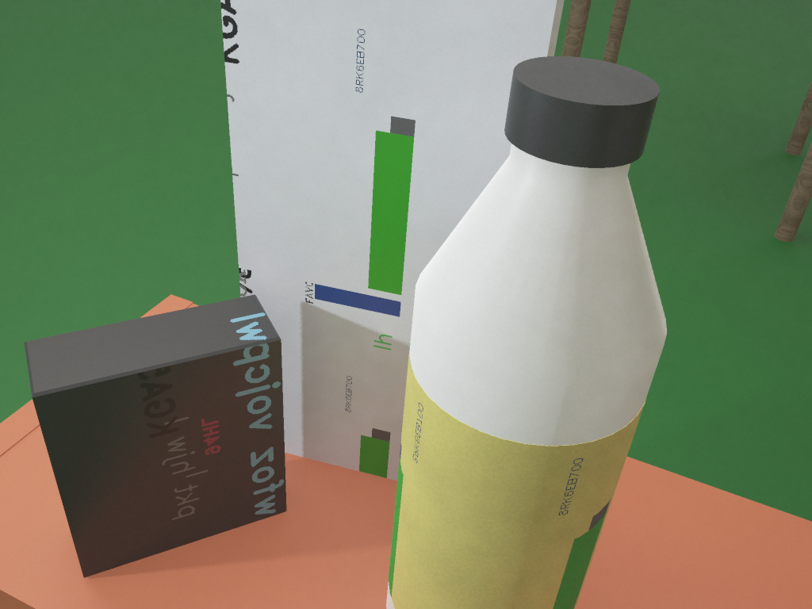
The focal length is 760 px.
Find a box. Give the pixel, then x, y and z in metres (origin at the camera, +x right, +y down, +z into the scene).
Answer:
[162, 427], at (-0.077, 0.039, 0.240)

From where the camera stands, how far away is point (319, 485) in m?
0.303

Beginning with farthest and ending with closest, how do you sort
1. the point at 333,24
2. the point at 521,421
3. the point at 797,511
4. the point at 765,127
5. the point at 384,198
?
the point at 765,127 → the point at 797,511 → the point at 384,198 → the point at 333,24 → the point at 521,421

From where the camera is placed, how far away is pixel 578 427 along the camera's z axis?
0.172m

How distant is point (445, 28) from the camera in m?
0.204

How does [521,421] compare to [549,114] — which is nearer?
[549,114]

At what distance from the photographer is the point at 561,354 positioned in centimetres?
16.3

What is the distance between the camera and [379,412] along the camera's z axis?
0.946 feet

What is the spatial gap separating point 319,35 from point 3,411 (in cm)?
68.3

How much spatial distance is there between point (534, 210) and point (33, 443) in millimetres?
246

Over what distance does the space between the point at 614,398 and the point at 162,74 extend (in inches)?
62.44

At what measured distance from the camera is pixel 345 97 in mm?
222

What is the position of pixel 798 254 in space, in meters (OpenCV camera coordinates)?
(0.584, -0.074, 1.129)

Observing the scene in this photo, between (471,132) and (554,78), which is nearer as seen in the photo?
(554,78)

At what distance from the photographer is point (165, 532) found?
267 millimetres

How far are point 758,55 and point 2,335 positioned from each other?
1928 mm

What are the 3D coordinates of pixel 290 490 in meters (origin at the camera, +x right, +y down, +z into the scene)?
(-0.046, 0.074, 0.300)

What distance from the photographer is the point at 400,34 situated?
0.681 feet
